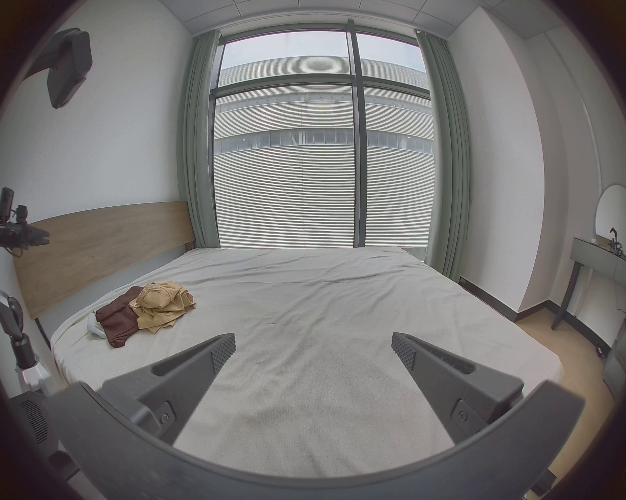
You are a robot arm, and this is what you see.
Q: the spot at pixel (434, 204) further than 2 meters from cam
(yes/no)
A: No
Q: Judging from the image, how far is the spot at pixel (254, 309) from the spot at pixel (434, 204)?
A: 1.66 meters
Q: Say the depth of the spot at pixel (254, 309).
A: 0.61 meters
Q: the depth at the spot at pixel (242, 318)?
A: 0.56 meters
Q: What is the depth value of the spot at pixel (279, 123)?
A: 1.34 meters
